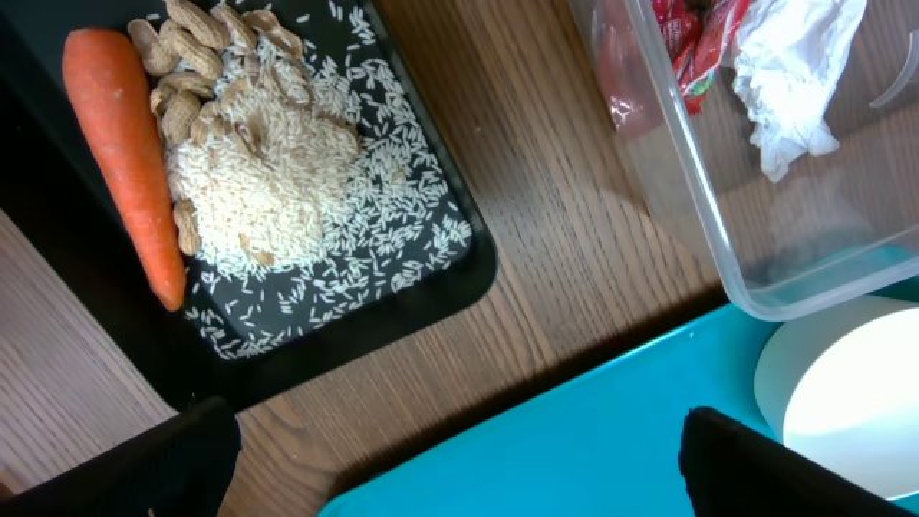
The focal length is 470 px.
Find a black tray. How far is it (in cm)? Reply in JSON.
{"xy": [55, 201], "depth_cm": 22.4}
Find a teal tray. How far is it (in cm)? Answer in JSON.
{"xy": [572, 457], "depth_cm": 30.5}
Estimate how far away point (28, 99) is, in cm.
22.4
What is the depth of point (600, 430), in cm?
29.8
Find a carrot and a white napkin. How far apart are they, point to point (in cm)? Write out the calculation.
Carrot: at (106, 85), depth ≈ 19.9 cm
White napkin: at (796, 33), depth ≈ 20.3 cm
Gap in the image plane ≈ 30.1 cm
Depth gap = 20.3 - 19.9 = 0.4 cm
Straight-line distance = √(gap in the image plane² + depth gap²) = √(30.1² + 0.4²) = 30.1 cm
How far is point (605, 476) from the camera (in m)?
0.310
